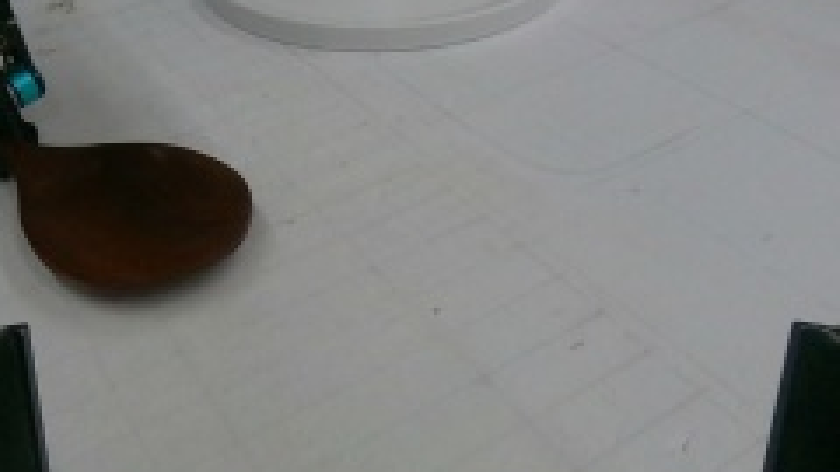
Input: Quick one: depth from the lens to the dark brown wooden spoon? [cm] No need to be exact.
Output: 28 cm.
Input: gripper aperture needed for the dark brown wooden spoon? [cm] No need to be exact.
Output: 8 cm.
